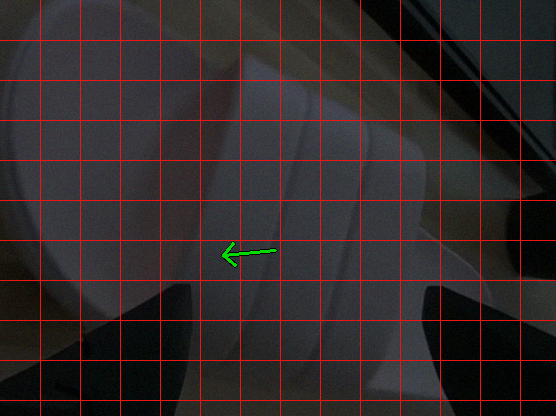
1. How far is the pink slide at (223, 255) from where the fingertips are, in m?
0.028m
